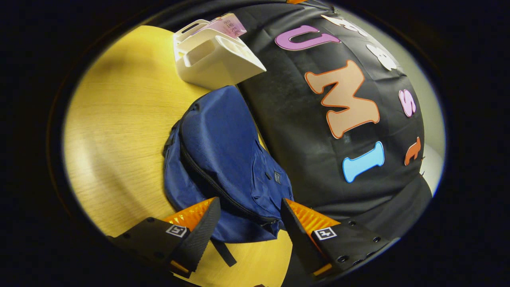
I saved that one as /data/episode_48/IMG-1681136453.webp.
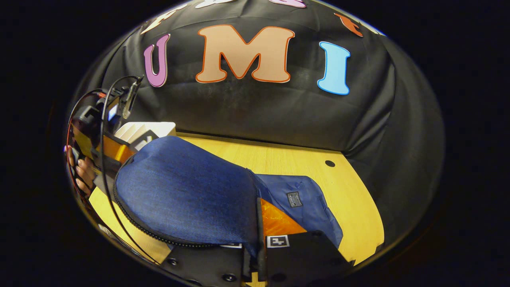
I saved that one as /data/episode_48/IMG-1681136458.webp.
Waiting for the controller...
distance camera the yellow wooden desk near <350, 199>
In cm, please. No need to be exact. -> 31 cm or so.
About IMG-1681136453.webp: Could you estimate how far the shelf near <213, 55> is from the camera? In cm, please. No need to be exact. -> The depth is 19 cm.
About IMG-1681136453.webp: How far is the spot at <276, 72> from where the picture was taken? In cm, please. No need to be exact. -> 49 cm or so.
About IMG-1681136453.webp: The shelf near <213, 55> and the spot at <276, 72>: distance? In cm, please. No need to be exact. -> Around 39 cm, point to point.
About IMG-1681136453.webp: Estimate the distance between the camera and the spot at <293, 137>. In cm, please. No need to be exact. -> 54 cm or so.
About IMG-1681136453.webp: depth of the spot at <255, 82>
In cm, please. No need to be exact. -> 53 cm.
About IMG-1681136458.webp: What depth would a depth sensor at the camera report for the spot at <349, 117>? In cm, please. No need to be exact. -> Around 47 cm.
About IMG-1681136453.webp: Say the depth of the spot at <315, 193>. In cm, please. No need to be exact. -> 57 cm from the camera.
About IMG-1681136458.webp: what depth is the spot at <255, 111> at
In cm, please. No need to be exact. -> Roughly 49 cm.
